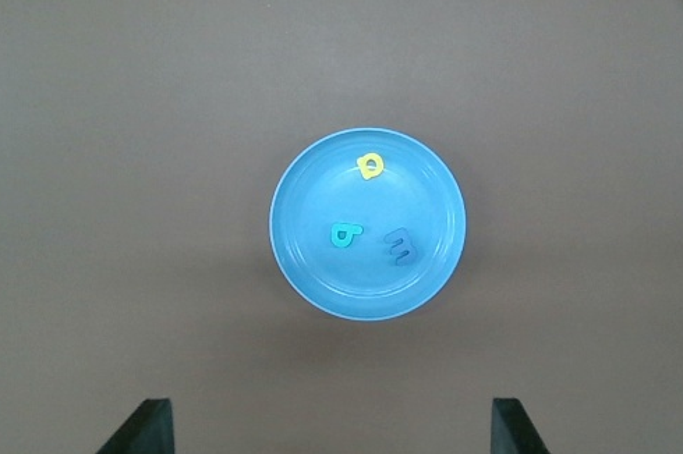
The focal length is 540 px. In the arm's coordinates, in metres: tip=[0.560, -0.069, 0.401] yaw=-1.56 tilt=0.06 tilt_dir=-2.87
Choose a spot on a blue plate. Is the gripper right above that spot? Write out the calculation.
Blue plate: pixel (368, 213)
Where the gripper would land: (352, 211)
Offset right in the image ≈ 0.016 m
Offset up in the image ≈ -0.003 m
Image right, in the arm's axes = (cos(yaw), sin(yaw)) = (cos(-1.56), sin(-1.56)) = (0.011, -1.000)
Image up, in the arm's axes = (-sin(yaw), cos(yaw)) = (1.000, 0.011)
Move = offset right × image right + offset up × image up = 0.016 × (0.011, -1.000) + (-0.003) × (1.000, 0.011) = (-0.003, -0.016) m
Goal = tip + move = (0.560, -0.069) + (-0.003, -0.016) = (0.557, -0.085) m
Length of the move = √((-0.003)² + (-0.016)²) = 0.016 m
Lined up (within 0.02 m)? 0.016 < 0.02, so yes
